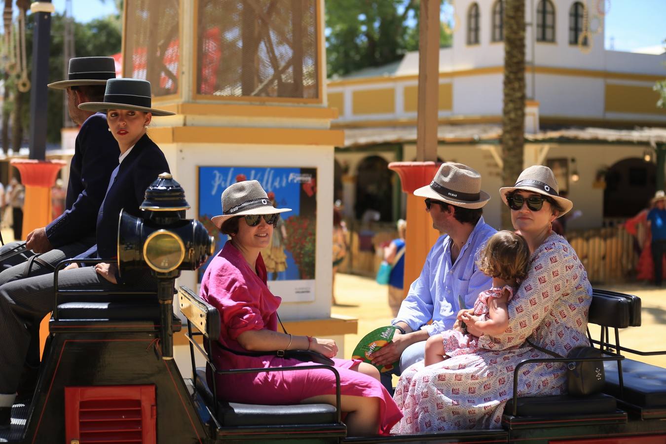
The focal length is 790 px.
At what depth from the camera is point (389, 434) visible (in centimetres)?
358

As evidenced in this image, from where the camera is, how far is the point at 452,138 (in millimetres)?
17750

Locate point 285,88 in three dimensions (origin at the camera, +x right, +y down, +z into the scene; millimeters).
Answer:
(-382, -1070, 6293)

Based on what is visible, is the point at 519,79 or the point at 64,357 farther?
the point at 519,79

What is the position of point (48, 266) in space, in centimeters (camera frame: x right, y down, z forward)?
(-142, 22, 391)

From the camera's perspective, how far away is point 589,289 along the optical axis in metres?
3.89

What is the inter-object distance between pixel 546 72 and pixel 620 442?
17917 mm

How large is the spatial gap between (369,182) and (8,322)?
21537 mm

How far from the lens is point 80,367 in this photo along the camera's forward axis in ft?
10.6

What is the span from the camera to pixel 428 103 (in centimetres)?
646

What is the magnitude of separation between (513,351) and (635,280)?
14.1 metres

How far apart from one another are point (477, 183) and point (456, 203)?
190 millimetres

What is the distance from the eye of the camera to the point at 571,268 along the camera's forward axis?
377 centimetres

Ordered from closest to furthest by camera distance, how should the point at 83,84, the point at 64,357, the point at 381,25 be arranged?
the point at 64,357, the point at 83,84, the point at 381,25

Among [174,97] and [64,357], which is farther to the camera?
[174,97]

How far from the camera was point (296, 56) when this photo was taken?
6.32 m

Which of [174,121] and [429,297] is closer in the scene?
[429,297]

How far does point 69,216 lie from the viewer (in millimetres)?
3939

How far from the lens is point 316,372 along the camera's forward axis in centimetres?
350

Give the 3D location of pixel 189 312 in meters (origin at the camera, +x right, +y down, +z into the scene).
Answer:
(-0.66, 0.41, 3.60)

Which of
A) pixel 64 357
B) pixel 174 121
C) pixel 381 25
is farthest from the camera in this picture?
pixel 381 25

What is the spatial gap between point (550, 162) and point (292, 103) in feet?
50.0

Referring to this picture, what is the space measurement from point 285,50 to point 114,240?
308 cm
